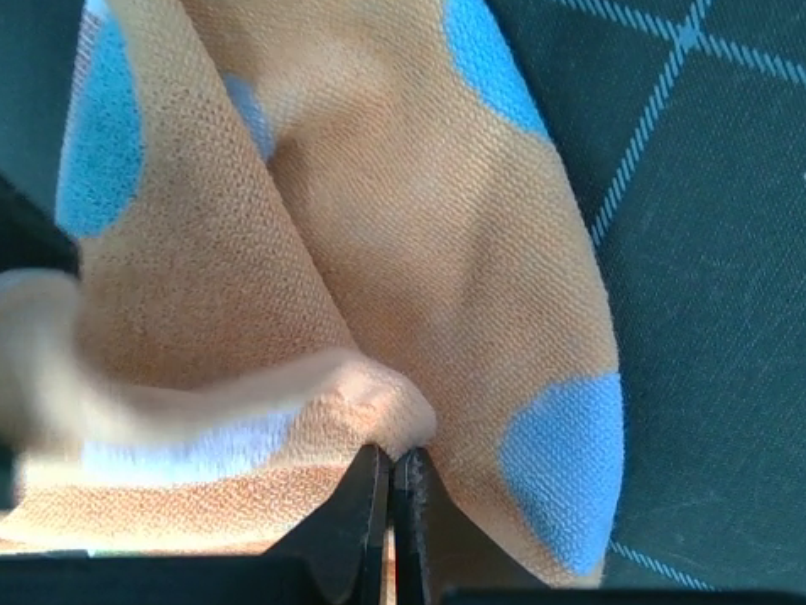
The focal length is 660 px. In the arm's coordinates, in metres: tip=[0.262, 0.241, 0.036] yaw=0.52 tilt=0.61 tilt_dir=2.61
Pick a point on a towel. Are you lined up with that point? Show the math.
Towel: at (318, 208)
Where the gripper would land if lowered vertically: (424, 426)
Offset right in the image ~ -0.022 m
Offset up in the image ~ 0.055 m
Image right, in the arm's axes = (cos(yaw), sin(yaw)) = (cos(0.52), sin(0.52)) = (0.868, 0.497)
Image up, in the arm's axes = (-sin(yaw), cos(yaw)) = (-0.497, 0.868)
Move = offset right * image right + offset up * image up = -0.022 * (0.868, 0.497) + 0.055 * (-0.497, 0.868) = (-0.046, 0.037) m
Target = tip + move = (0.262, 0.241) + (-0.046, 0.037) = (0.216, 0.278) m
Length of the move = sqrt((-0.046)**2 + 0.037**2) = 0.059 m
Lined up (within 0.02 m)? 0.059 >= 0.02, so no
